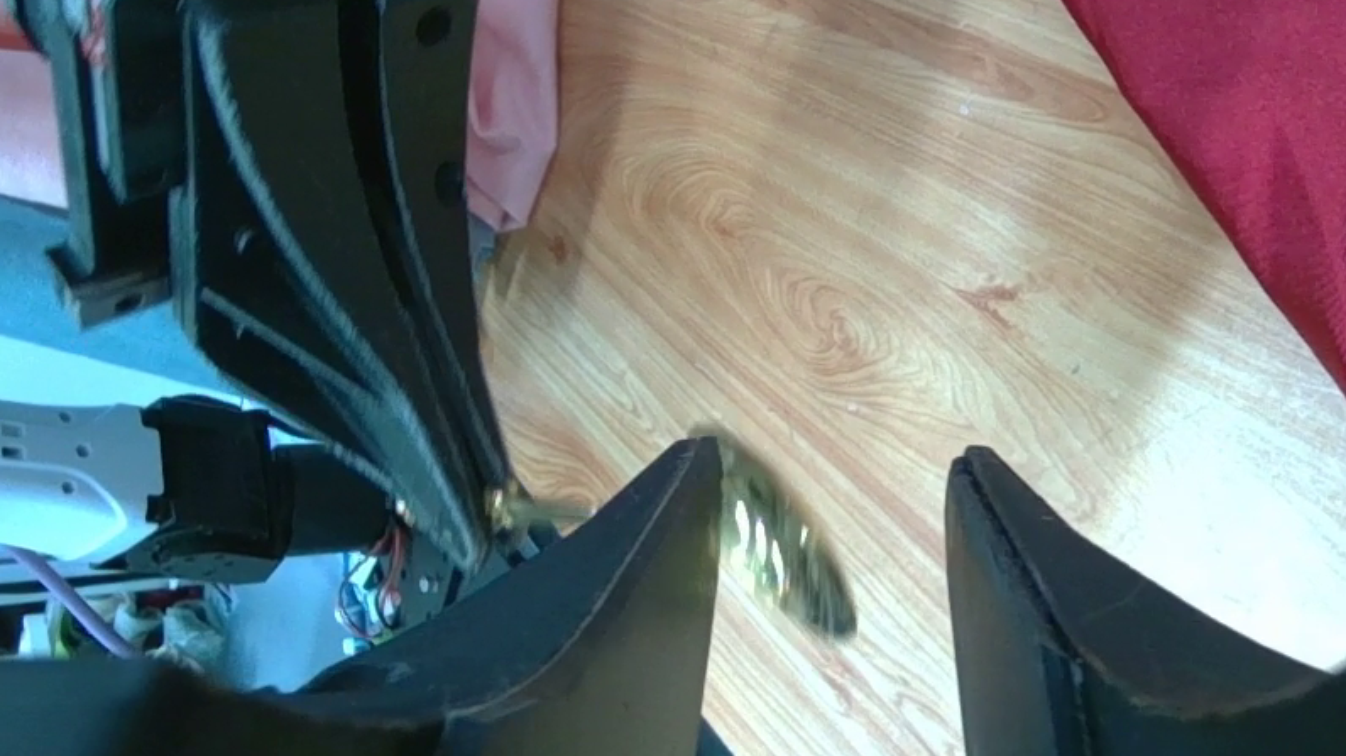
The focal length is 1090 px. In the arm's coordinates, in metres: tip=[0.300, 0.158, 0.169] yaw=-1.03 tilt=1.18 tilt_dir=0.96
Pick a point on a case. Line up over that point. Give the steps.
Case: at (1338, 10)
Going straight down, the gripper lands at: (1301, 461)
Gap right in the image ≈ 0.027 m
Gap up in the image ≈ 0.095 m
Image right, in the arm's axes = (cos(yaw), sin(yaw)) = (cos(-1.03), sin(-1.03)) = (0.515, -0.857)
Image up, in the arm's axes = (-sin(yaw), cos(yaw)) = (0.857, 0.515)
Move = gap right × image right + gap up × image up = 0.027 × (0.515, -0.857) + 0.095 × (0.857, 0.515) = (0.095, 0.026) m
Goal = tip + move = (0.300, 0.158) + (0.095, 0.026) = (0.395, 0.184) m
Length of the move = √(0.095² + 0.026²) = 0.098 m
Lined up already (within 0.02 m)? 0.098 ≥ 0.02, so no
